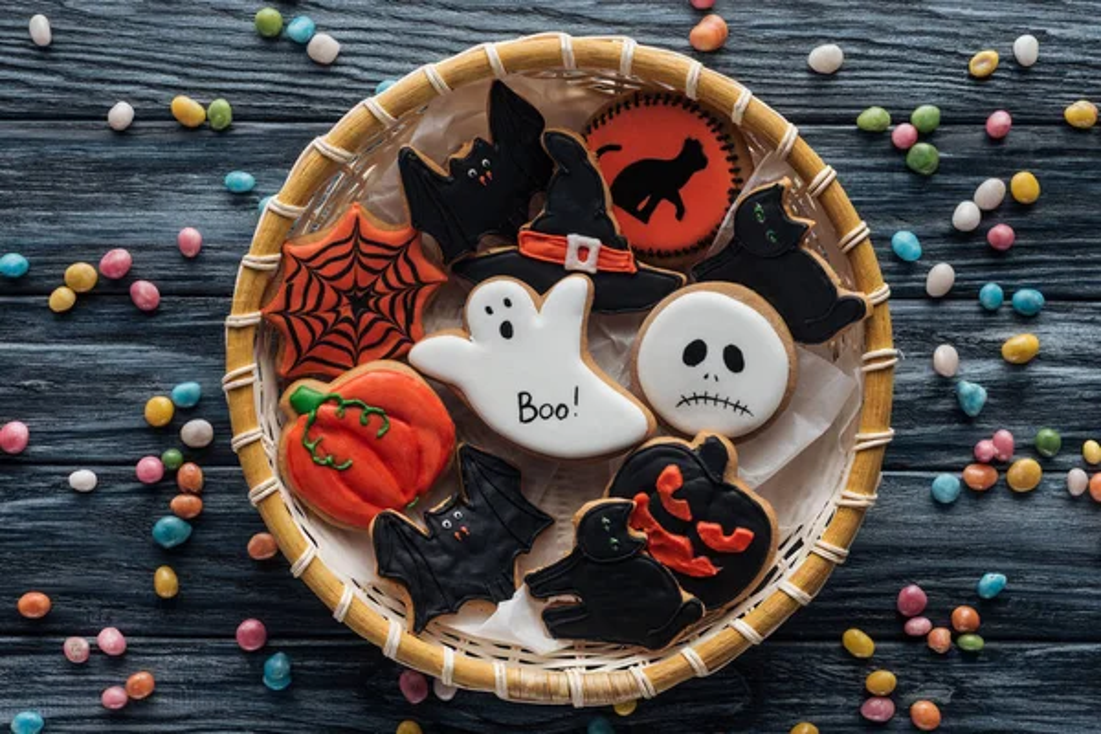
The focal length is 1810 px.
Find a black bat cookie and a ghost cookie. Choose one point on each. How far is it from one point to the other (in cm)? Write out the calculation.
Black bat cookie: at (461, 540), depth: about 80.4 cm
Ghost cookie: at (534, 371), depth: about 79.7 cm
Difference across the image: about 8.2 cm
Depth difference = 80.4 - 79.7 = 0.7 cm
Total distance = sqrt(difference across the image^2 + depth difference^2) = sqrt(8.2^2 + 0.7^2) = 8.2 cm
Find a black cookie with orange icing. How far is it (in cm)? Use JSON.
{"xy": [700, 516], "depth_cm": 79.0}
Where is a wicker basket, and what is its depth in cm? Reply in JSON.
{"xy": [577, 661], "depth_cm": 81.0}
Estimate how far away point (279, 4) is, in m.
0.86
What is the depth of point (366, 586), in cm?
81.7
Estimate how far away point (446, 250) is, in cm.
80.6
